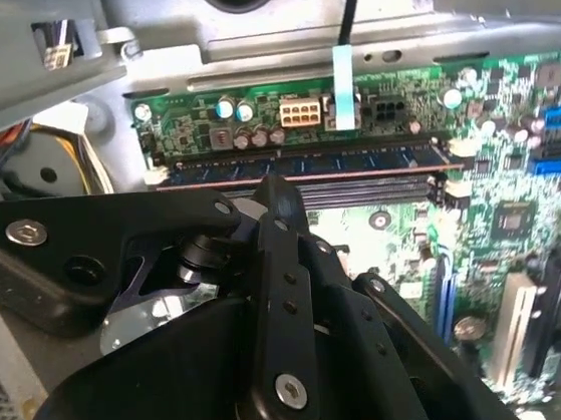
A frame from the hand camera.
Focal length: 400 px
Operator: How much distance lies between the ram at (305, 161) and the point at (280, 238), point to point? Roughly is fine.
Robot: approximately 8 centimeters
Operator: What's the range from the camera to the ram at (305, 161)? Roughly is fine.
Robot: approximately 19 centimeters
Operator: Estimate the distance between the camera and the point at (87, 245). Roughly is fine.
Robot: approximately 7 centimeters
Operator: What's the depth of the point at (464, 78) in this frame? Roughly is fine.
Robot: approximately 18 centimeters
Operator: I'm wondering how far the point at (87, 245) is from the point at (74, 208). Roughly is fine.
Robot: approximately 1 centimeter
